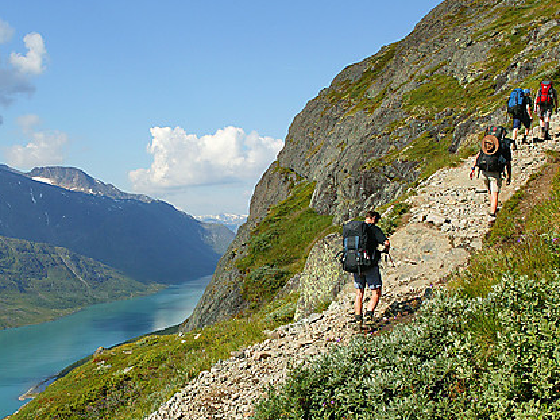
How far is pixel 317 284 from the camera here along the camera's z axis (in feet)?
67.3

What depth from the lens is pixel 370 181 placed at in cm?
5088

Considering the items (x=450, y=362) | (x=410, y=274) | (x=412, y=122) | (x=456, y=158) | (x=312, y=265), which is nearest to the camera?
(x=450, y=362)

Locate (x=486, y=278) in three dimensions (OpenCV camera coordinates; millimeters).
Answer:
(3818, 1383, 10992)

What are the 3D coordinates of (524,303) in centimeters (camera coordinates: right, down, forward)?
(346, 141, 845)

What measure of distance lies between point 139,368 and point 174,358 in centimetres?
292

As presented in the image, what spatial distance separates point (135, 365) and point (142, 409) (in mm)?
12681

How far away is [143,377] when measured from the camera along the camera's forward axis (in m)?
25.0

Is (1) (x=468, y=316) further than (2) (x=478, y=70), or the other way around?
(2) (x=478, y=70)

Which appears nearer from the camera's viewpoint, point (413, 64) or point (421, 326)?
point (421, 326)

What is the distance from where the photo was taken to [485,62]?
6872cm

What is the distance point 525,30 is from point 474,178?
54.9m

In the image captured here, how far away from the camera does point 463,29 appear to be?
90.2 m

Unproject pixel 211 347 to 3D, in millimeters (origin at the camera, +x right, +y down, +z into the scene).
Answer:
(-2854, 5662, 21230)

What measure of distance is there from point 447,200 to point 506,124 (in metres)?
20.0

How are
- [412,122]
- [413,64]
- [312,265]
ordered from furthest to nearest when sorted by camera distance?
[413,64] → [412,122] → [312,265]

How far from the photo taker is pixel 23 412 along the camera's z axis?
36268 mm

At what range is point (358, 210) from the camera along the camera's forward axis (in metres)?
48.1

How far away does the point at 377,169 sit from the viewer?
5079 cm

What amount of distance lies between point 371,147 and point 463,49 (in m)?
26.6

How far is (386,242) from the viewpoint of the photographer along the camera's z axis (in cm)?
1364

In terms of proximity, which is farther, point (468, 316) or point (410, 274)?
point (410, 274)

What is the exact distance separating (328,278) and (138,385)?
36.9 ft
